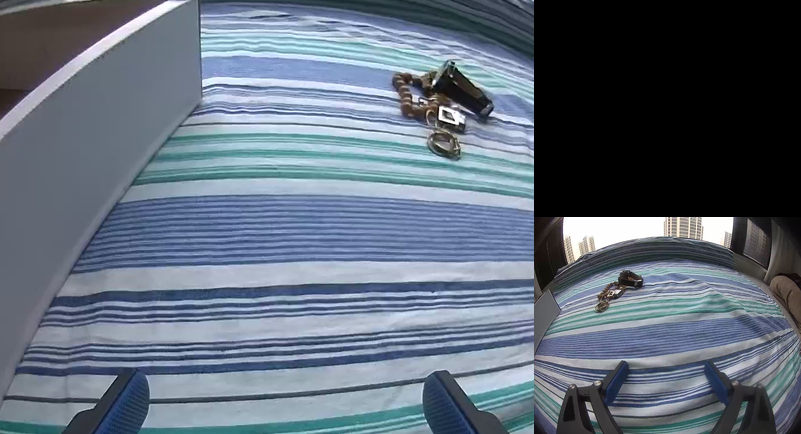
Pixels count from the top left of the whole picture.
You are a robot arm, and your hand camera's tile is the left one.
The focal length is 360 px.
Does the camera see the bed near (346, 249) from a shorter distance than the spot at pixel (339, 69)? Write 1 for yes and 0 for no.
1
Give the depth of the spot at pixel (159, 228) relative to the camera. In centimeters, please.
approx. 21.4 cm
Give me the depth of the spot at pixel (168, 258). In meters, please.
approx. 0.200 m
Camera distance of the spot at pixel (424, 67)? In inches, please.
approx. 15.5 in
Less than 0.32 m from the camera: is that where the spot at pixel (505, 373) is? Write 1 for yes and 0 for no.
1
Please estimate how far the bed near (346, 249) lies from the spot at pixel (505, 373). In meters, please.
approx. 0.125 m
